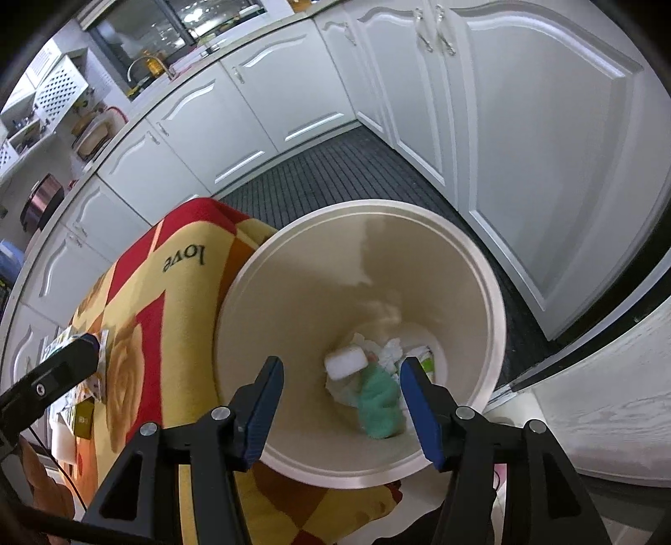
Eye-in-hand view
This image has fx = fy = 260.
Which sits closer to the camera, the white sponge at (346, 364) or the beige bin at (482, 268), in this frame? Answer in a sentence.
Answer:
Comparing the white sponge at (346, 364) with the beige bin at (482, 268), the nearer to the camera is the beige bin.
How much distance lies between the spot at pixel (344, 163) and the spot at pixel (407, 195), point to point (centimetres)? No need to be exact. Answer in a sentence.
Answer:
The 3D distance between the spot at pixel (344, 163) and the spot at pixel (407, 195) comes to 40cm.
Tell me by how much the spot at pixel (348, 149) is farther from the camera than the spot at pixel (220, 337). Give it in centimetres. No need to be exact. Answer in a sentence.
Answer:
Along the depth axis, the spot at pixel (348, 149) lies beyond the spot at pixel (220, 337) by 89cm.
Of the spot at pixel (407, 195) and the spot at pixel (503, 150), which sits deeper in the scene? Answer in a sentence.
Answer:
Of the spot at pixel (407, 195) and the spot at pixel (503, 150), the more distant from the viewpoint is the spot at pixel (407, 195).
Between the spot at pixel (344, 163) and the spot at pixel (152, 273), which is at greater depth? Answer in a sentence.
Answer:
Of the spot at pixel (344, 163) and the spot at pixel (152, 273), the one with the larger depth is the spot at pixel (344, 163).
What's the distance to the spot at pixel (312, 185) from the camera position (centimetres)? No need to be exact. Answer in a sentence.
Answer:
The z-distance from the camera to the spot at pixel (312, 185) is 106cm.
